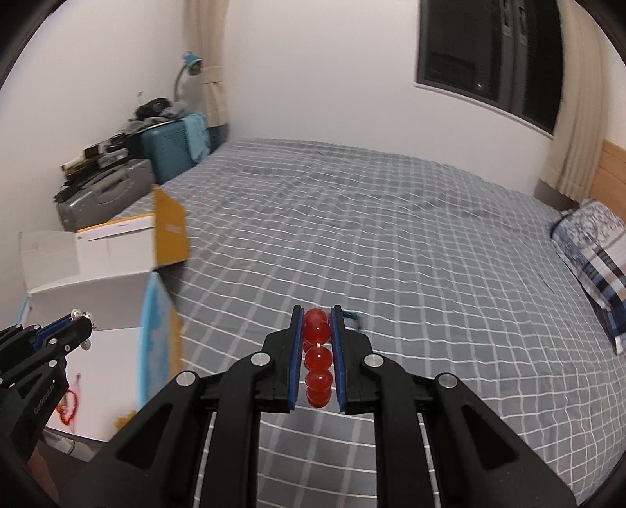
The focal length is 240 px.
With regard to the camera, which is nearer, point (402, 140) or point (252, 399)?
point (252, 399)

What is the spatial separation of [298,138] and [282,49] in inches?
19.78

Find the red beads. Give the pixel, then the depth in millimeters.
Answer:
(318, 358), 110 millimeters

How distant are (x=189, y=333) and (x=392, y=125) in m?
1.105

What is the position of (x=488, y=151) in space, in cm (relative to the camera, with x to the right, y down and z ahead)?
(81.5, -49.9, 87.9)

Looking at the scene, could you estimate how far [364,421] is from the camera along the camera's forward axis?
254mm

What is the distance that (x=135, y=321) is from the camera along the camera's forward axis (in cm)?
31.2

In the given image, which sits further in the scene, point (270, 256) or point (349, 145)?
point (349, 145)

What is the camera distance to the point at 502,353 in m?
0.320

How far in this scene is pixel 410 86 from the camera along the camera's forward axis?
833 mm

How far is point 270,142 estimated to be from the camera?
3.641 ft

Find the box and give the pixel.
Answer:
(90, 289)

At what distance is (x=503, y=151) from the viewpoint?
84.5cm

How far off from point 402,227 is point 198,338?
589 mm

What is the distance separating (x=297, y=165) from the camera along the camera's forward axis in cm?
94.4

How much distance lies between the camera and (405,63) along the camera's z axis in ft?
2.535

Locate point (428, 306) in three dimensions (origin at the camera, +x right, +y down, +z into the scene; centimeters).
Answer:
(20.7, 9.8, 42.0)

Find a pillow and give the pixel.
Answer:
(599,250)

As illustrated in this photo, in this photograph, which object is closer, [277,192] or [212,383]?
[212,383]

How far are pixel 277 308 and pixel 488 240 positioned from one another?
2.243ft
